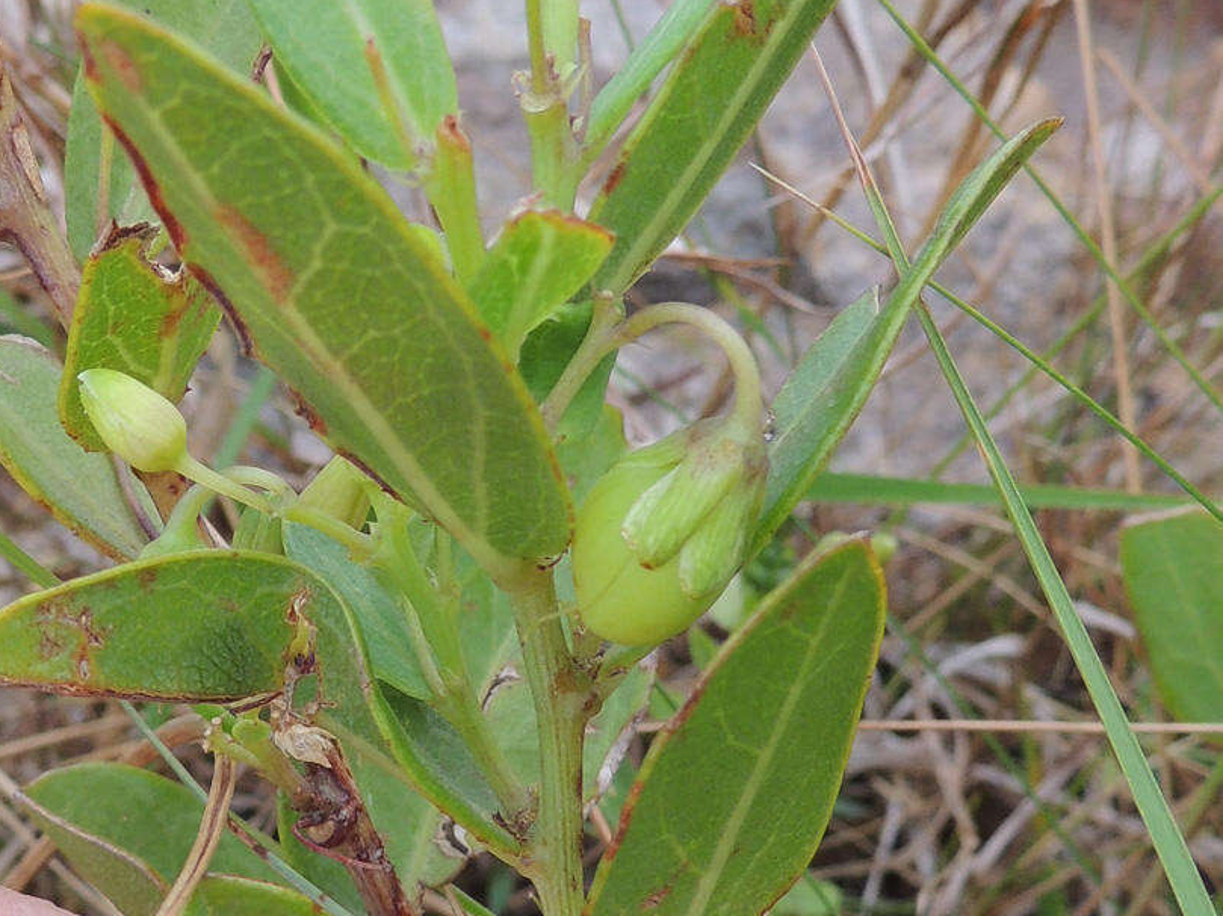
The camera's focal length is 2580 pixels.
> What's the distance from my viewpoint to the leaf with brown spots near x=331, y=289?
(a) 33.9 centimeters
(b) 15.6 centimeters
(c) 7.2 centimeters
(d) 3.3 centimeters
b
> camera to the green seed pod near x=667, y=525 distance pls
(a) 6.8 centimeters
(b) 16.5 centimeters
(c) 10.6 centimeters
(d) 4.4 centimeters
b
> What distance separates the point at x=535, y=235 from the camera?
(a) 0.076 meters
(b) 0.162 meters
b
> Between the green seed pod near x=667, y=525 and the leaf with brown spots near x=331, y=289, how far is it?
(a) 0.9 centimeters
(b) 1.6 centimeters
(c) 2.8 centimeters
c
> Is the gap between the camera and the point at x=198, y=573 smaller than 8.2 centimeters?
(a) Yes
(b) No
b
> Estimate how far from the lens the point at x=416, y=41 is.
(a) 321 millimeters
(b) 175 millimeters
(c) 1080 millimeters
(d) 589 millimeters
b
